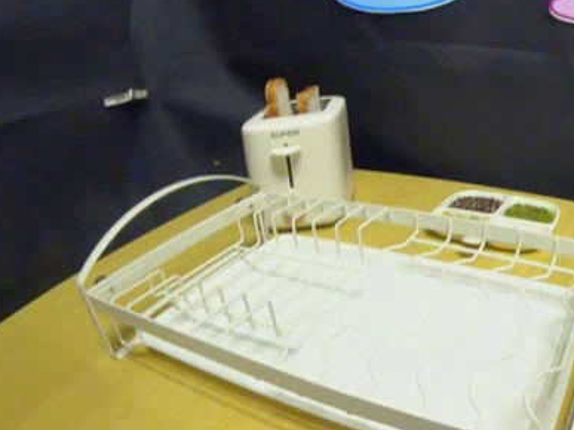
Guess how far the spot at pixel column 490, row 86 is from the lens. Use cm. Answer: 67.9 cm
What's the depth of the spot at pixel column 380, row 31 in this frame? Use cm. Answer: 74.5 cm
Work out how far the spot at pixel column 380, row 31 is from the spot at pixel column 353, row 65. Use cm. Answer: 8.2 cm
Quick check: how far is the spot at pixel column 215, row 9 from the spot at pixel column 74, row 151? Use cm. Answer: 41.5 cm
Figure out whether the spot at pixel column 215, row 9 or the spot at pixel column 232, row 319 is nearer the camera. Answer: the spot at pixel column 232, row 319
What depth does the camera see the spot at pixel column 353, row 65 at? Use cm. Answer: 79.4 cm
